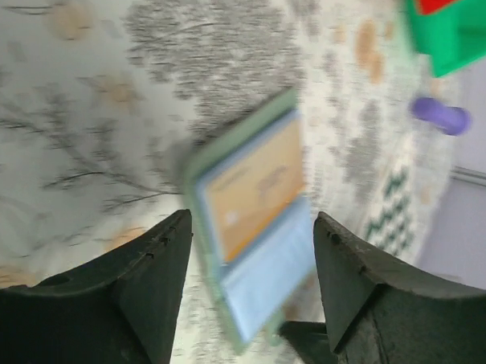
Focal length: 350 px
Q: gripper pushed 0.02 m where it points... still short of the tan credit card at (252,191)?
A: yes
